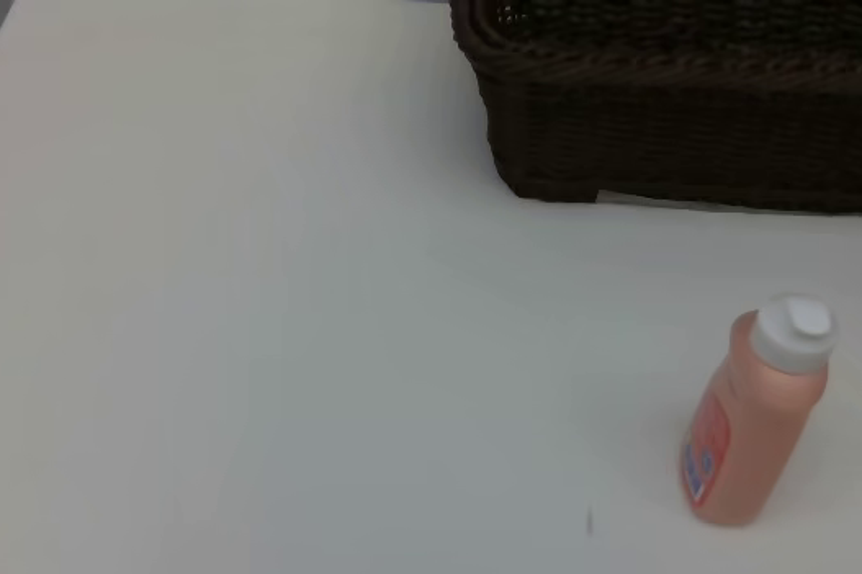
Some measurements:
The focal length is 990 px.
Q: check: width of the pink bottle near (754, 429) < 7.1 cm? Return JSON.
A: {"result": true}
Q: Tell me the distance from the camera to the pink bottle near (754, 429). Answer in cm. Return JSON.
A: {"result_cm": 35.5}
